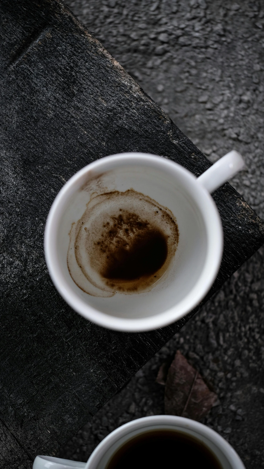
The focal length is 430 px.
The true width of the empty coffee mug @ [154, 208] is 86 mm.
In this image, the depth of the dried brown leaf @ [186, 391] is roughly 348 mm.
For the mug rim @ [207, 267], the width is 78 mm.
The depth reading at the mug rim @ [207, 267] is 192 mm.
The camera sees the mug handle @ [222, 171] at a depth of 191 mm.
